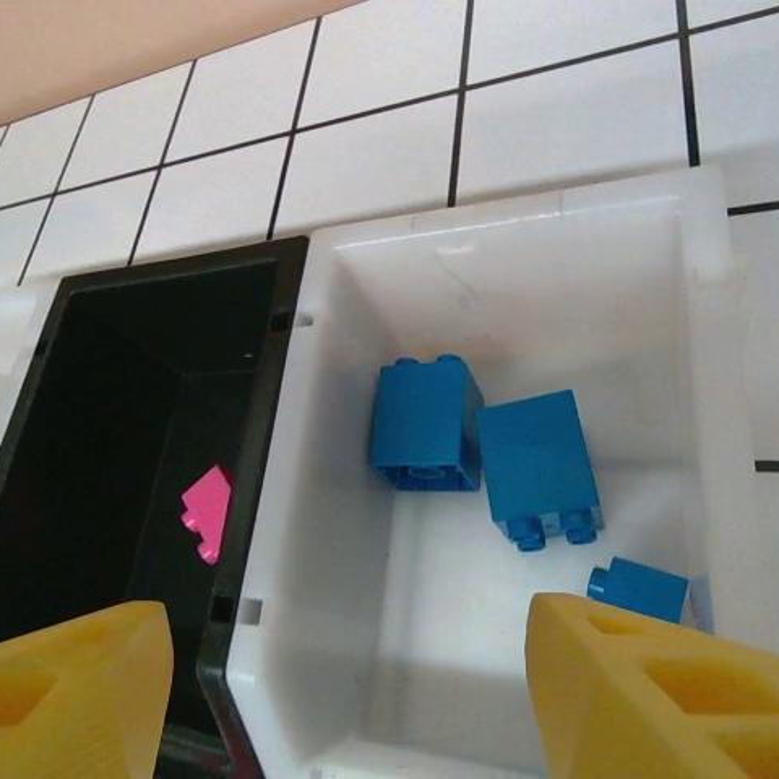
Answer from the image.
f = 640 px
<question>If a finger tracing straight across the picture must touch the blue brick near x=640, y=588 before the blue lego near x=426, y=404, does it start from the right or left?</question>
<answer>right</answer>
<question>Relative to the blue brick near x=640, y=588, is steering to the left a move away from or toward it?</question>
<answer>away from</answer>
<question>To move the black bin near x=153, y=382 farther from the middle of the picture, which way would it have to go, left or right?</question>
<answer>left</answer>
